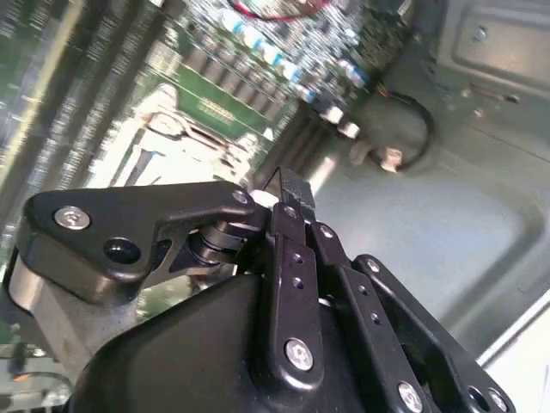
Input: So how far away from us is the socket at <186, 142> in this picture? (Unit: meters) Reply in plain English.
Output: Its depth is about 0.18 m.
Input: What's the depth to pixel <471, 102>? (Unit: meters) Reply in plain English.
Output: 0.18 m from the camera.
Input: How far is it from the socket at <186, 142> over to pixel <464, 213>? (Unit: meters) Reply in plain English.
Output: About 0.15 m, straight-line.
Input: From the camera, how far is pixel <479, 348>? (Unit: meters) Reply in plain English.
Output: 0.15 m or so.
Input: Please tell me the depth of pixel <190, 60> as seen from the camera. (Unit: meters) Reply in plain English.
Output: Roughly 0.16 m from the viewpoint.
Input: the camera and pixel <351, 369> more than 0.2 m apart?
Output: No.
Input: In terms of depth, which comes first from the camera: pixel <465, 84> or pixel <19, 176>? Reply in plain English.
Output: The nearer one is pixel <19, 176>.
